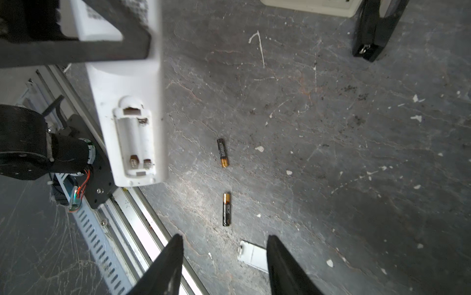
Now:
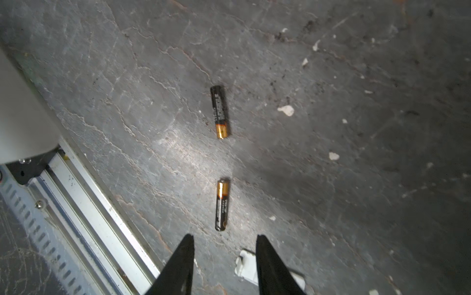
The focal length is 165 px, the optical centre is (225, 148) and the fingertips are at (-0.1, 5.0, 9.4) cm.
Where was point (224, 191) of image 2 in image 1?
[227, 199]
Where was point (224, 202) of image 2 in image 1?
[227, 206]
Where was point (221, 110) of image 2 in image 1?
[223, 151]
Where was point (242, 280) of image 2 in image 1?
[243, 265]
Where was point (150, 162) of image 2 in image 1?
[181, 186]
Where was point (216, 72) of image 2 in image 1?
[220, 131]
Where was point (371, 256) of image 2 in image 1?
[322, 235]
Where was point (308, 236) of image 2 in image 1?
[282, 226]
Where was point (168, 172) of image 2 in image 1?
[192, 191]
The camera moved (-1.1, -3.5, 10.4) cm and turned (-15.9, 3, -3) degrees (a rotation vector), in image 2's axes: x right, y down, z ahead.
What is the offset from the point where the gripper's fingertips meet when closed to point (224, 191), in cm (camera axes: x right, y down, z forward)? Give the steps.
In image 1: (227, 199)
Lens distortion: small
Corrected for the turn = (227, 199) rotated by (15.9, -3, 3) degrees = (217, 152)
Parallax in y = 152 - 191 = -39 px
Pixels from centre = 152 - 148 = 4 px
Depth = (focal length * move down - pixels from centre * move ahead) / parallax = (165 * (-3.5) - 4 * 10.4) / (-39) = (-577.5 - 41.6) / (-39) = -619.1 / (-39) = 15.9 cm
Right of the camera ~ 0.0 cm
Down from the camera ~ 3.9 cm
Offset = (right, down, depth) - fingertips = (0.0, 3.9, 15.9) - (-0.1, 5.0, 9.4) = (0.1, -1.1, 6.5) cm
Between the fingers? no
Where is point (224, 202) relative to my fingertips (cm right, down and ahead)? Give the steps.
In image 1: (227, 206)
Lens distortion: small
Corrected for the turn = (227, 206) rotated by (15.9, -3, 3) degrees = (217, 158)
Parallax in y = 158 - 202 = -44 px
Pixels from centre = 158 - 148 = 10 px
Depth = (focal length * move down - pixels from centre * move ahead) / parallax = (165 * (-3.5) - 10 * 10.4) / (-44) = (-577.5 - 104) / (-44) = -681.5 / (-44) = 15.5 cm
Right of the camera ~ -0.1 cm
Down from the camera ~ 4.8 cm
Offset = (right, down, depth) - fingertips = (-0.1, 4.8, 15.5) - (-0.1, 5.0, 9.4) = (0.0, -0.2, 6.1) cm
Between the fingers? no
